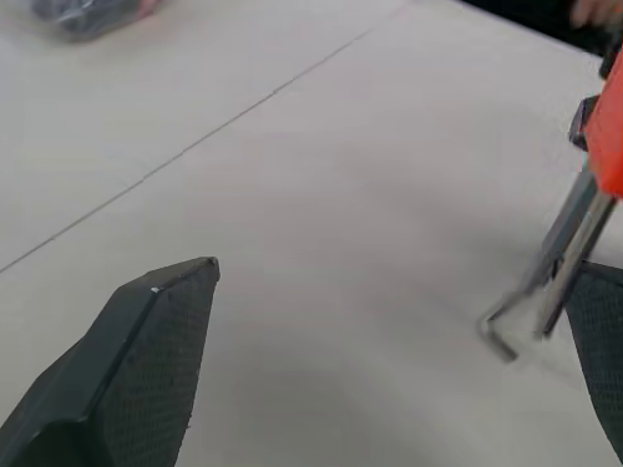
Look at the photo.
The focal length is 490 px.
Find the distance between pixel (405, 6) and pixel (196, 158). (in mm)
449

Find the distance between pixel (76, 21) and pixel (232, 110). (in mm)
142

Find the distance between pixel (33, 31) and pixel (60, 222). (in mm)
222

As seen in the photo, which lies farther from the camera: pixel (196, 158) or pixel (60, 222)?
pixel (196, 158)

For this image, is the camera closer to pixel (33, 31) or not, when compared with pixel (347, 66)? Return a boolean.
True

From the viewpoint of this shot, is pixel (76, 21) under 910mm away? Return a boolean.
True

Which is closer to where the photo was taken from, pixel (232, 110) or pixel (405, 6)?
pixel (232, 110)

